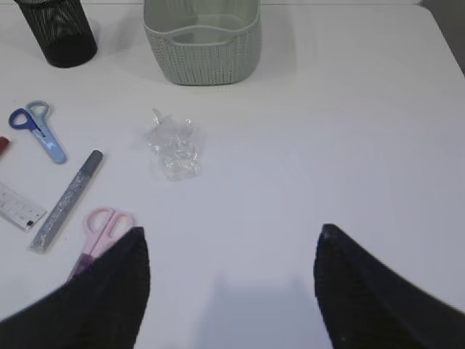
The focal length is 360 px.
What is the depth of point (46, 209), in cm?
39.9
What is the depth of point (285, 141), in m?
0.45
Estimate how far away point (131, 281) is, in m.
0.10
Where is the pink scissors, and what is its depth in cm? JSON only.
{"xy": [100, 239], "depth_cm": 37.0}
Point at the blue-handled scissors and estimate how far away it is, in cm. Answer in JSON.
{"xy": [34, 123], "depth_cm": 46.9}
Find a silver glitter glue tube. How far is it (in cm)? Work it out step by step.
Location: (49, 230)
Edges: (35, 251), (100, 153)
Size in pixels = sqrt((100 - 35)**2 + (251 - 153)**2) = 118 px
True size ~ 12.8 cm
Distance = focal length * true size / size in pixels = 360 * 12.8 / 118 = 39.1 cm
